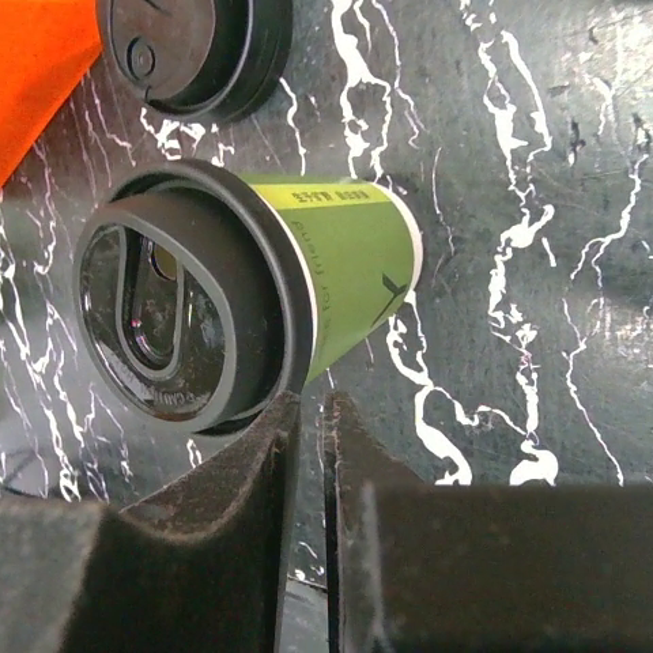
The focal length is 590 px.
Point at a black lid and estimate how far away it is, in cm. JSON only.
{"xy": [199, 51], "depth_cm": 23.7}
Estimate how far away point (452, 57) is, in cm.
22.1
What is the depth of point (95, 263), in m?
0.17
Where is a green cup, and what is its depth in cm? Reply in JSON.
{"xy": [246, 271], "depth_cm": 15.3}
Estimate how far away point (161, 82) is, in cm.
25.2
